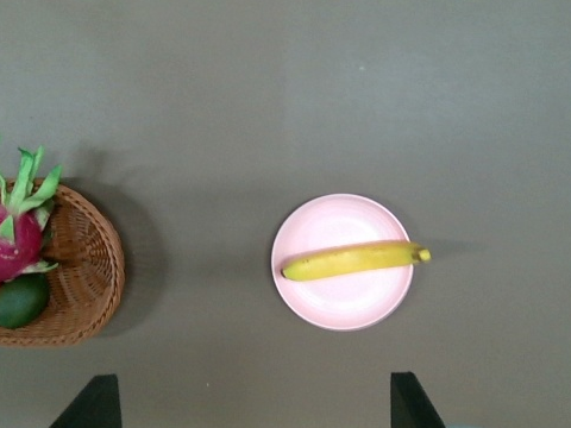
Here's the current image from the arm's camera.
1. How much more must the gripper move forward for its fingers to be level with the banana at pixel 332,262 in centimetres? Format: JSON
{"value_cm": 43.9}
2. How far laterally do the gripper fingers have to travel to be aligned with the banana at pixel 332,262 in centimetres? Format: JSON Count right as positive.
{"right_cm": 7.6}
